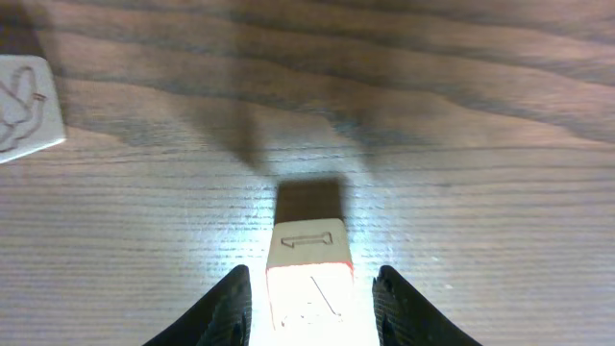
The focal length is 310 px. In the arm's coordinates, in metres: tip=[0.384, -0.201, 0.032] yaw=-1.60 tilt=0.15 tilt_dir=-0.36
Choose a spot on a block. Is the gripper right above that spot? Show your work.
Block: at (31, 115)
Spot straight below the gripper: (305, 266)
Offset right in the picture ≈ -0.089 m
Offset up in the picture ≈ 0.047 m
Picture right, in the arm's axes = (cos(yaw), sin(yaw)) = (cos(-1.60), sin(-1.60)) = (-0.029, -1.000)
Picture up, in the arm's axes = (-sin(yaw), cos(yaw)) = (1.000, -0.029)
Move = offset right * picture right + offset up * picture up = -0.089 * (-0.029, -1.000) + 0.047 * (1.000, -0.029) = (0.050, 0.088) m
Target = tip + move = (0.384, -0.201) + (0.050, 0.088) = (0.434, -0.113) m
Distance to move = sqrt(0.050^2 + 0.088^2) = 0.101 m
Lined up (within 0.02 m)? 0.101 >= 0.02, so no
